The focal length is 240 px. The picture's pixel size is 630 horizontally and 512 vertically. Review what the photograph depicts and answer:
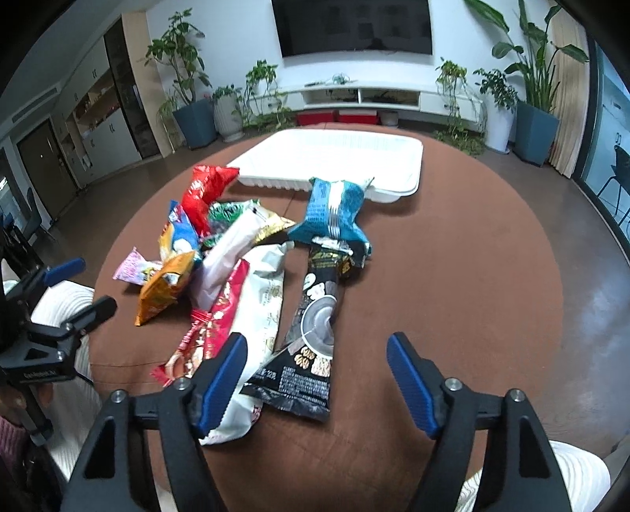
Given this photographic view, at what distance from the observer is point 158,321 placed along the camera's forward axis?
0.191 m

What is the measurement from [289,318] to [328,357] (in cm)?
6.0

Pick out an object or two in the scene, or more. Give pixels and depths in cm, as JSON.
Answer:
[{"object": "black packet", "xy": [319, 315], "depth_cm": 13.8}, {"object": "round brown table", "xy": [453, 276], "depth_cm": 18.2}, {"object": "teal bag", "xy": [335, 209], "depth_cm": 19.1}, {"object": "long white packet", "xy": [268, 299], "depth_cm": 18.0}]

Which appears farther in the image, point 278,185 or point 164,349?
point 278,185

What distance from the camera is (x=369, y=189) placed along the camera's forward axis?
240 mm

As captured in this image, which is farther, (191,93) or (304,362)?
(191,93)

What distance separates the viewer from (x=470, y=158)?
0.332 m

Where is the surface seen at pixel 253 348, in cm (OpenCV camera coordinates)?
(-4.1, 5.0, 14.9)

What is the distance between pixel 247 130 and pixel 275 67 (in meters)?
0.666

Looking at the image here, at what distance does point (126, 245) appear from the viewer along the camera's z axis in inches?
12.29

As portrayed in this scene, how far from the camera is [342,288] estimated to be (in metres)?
0.189

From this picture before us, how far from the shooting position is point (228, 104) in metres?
1.646

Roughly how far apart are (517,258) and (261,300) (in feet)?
0.812

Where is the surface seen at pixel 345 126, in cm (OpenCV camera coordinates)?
(6.4, -32.8, 47.7)

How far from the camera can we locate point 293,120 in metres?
1.755

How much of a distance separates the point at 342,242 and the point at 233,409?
15.2 cm

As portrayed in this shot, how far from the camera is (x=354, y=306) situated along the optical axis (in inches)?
7.00

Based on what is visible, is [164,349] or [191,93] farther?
[191,93]
